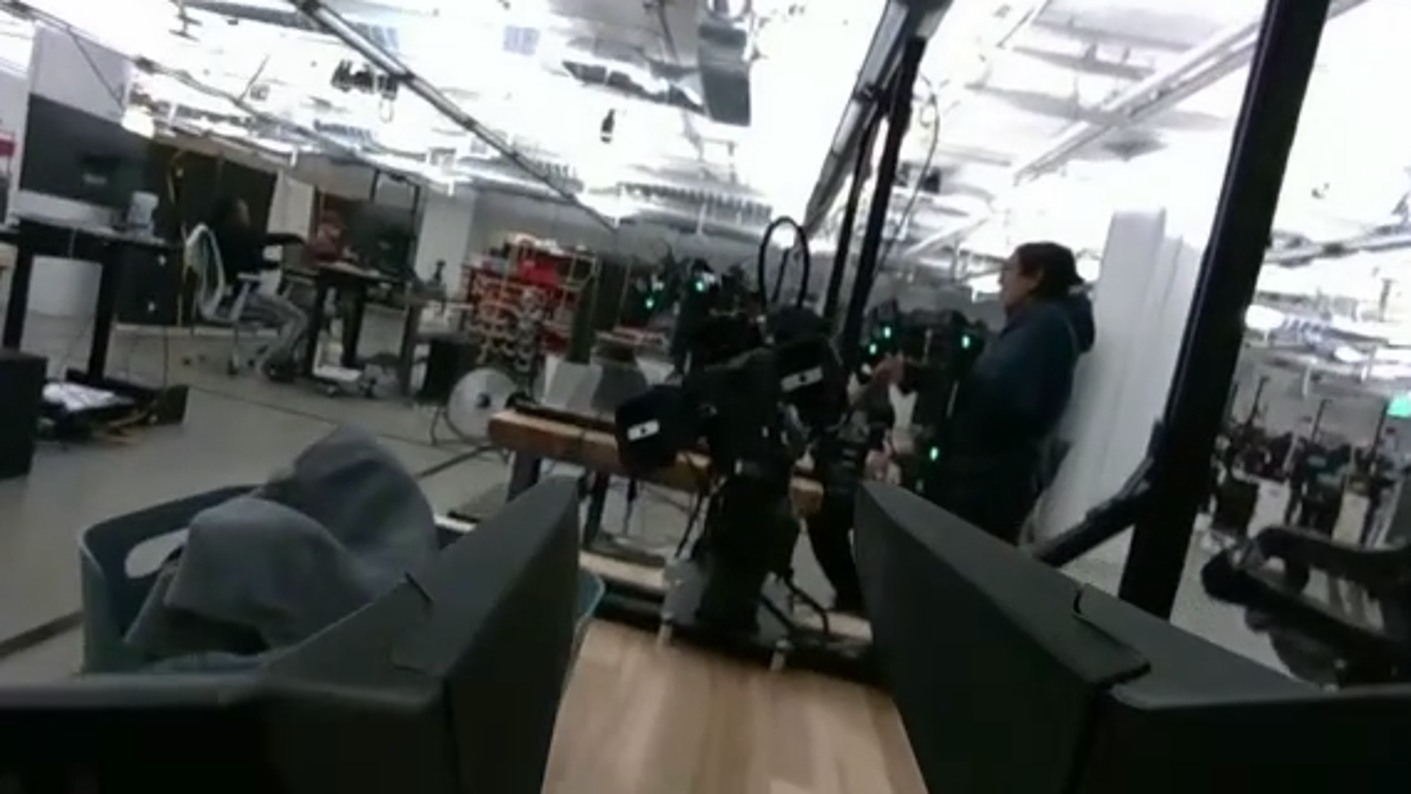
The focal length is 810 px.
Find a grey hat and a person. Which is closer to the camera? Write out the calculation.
Grey hat: at (269, 559), depth ≈ 40.7 cm
Person: at (1022, 413), depth ≈ 212.0 cm
Depths: 40.7 < 212.0
Closer: grey hat
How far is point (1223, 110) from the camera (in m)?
3.86
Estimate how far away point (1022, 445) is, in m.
2.17
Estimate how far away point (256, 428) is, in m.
4.53
